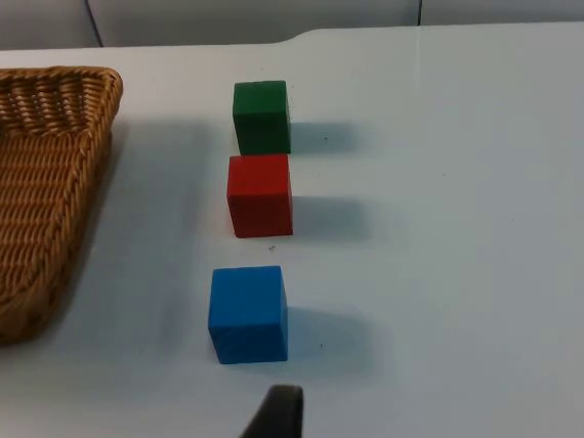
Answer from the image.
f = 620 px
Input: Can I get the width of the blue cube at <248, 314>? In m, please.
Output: I'd estimate 0.052 metres.
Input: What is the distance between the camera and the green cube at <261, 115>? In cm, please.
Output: It's 56.6 centimetres away.
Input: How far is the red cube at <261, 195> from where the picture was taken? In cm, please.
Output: 49.3 centimetres or so.
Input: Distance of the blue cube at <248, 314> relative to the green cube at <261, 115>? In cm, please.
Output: They're about 22.6 centimetres apart.
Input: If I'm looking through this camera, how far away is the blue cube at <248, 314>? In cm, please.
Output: The camera is 41.5 centimetres from the blue cube at <248, 314>.
